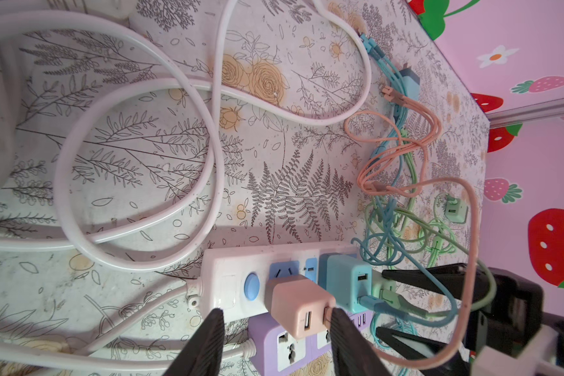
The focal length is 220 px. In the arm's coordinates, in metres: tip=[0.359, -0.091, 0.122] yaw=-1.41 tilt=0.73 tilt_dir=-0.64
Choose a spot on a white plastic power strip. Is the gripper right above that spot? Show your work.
White plastic power strip: at (228, 265)
Spot straight below the gripper: (213, 268)
Gap right in the picture ≈ 0.011 m
Gap up in the picture ≈ 0.002 m
Picture right, in the arm's axes = (cos(yaw), sin(yaw)) = (cos(-1.41), sin(-1.41)) = (0.160, -0.987)
Picture up, in the arm's axes = (-sin(yaw), cos(yaw)) = (0.987, 0.160)
Move = gap right × picture right + gap up × picture up = 0.011 × (0.160, -0.987) + 0.002 × (0.987, 0.160) = (0.004, -0.011) m
Target = tip + move = (0.359, -0.091) + (0.004, -0.011) = (0.363, -0.102) m
Distance to move = √(0.004² + (-0.011)²) = 0.012 m
Lined up (within 0.02 m)? 0.012 < 0.02, so yes
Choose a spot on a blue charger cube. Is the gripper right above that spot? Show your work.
Blue charger cube: at (349, 271)
Spot straight below the gripper: (213, 268)
Gap right in the picture ≈ 0.112 m
Gap up in the picture ≈ -0.011 m
Picture right, in the arm's axes = (cos(yaw), sin(yaw)) = (cos(-1.41), sin(-1.41)) = (0.160, -0.987)
Picture up, in the arm's axes = (-sin(yaw), cos(yaw)) = (0.987, 0.160)
Move = gap right × picture right + gap up × picture up = 0.112 × (0.160, -0.987) + (-0.011) × (0.987, 0.160) = (0.007, -0.112) m
Target = tip + move = (0.359, -0.091) + (0.007, -0.112) = (0.366, -0.203) m
Distance to move = √(0.007² + (-0.112)²) = 0.112 m
Lined up (within 0.02 m)? 0.112 ≥ 0.02, so no
